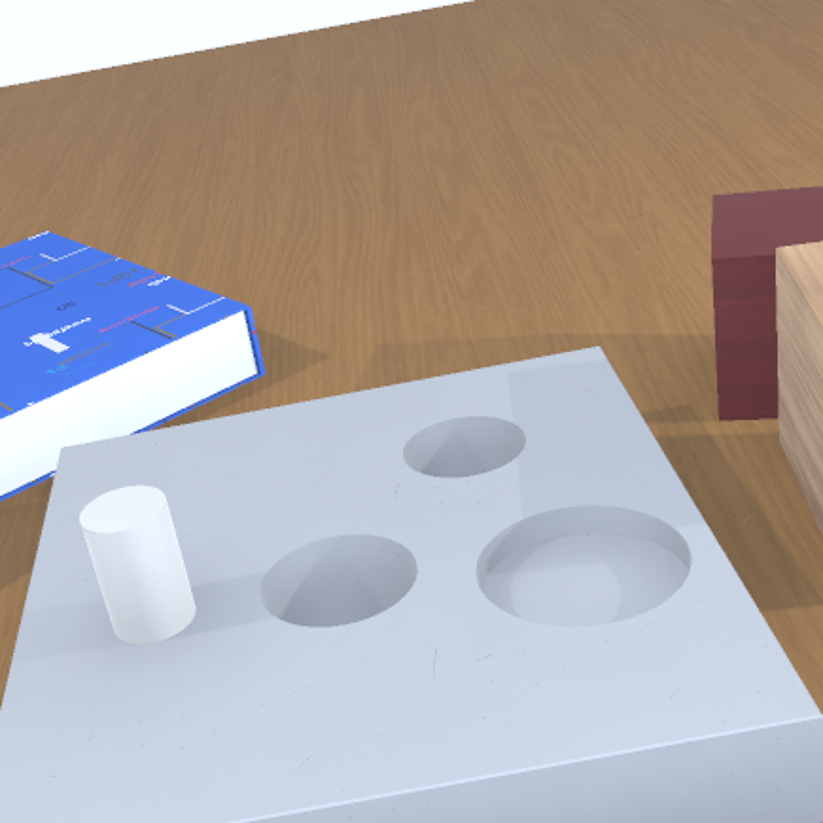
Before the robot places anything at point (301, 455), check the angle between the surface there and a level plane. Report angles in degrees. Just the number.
0

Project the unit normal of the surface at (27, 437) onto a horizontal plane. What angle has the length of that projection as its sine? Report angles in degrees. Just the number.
90

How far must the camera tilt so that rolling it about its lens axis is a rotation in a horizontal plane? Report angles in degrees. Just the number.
63

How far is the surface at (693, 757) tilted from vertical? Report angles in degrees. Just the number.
0

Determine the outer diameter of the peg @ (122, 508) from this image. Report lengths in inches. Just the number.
0.8

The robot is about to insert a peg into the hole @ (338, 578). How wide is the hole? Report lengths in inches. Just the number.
1.6

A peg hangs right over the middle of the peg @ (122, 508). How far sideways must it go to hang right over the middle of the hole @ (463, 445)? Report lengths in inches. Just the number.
4.2

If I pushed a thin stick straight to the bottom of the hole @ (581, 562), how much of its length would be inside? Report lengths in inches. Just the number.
0.3

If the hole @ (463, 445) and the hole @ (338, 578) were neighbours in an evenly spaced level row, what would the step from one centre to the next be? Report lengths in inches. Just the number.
2.8

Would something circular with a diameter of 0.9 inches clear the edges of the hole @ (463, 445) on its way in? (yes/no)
yes

